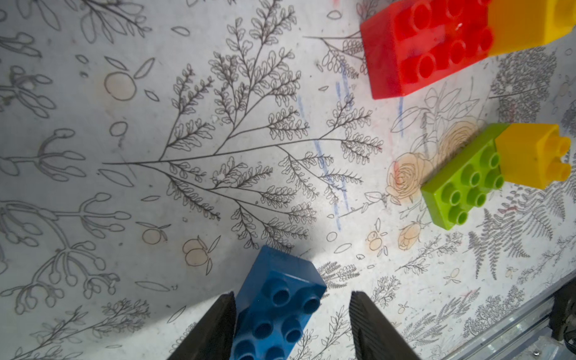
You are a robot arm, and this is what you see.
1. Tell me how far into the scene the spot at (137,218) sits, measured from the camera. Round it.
Around 9cm.
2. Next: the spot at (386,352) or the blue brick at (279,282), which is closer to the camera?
the spot at (386,352)
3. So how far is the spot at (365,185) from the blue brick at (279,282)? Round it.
Estimated: 7cm.
